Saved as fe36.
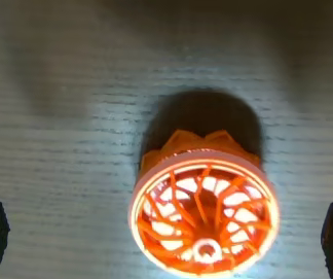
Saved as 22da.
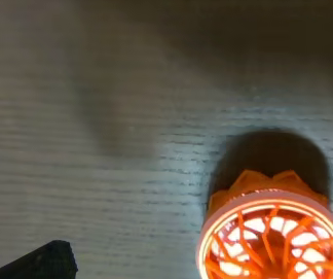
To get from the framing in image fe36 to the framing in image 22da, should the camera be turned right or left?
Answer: left
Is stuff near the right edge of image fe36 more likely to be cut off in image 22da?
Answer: yes
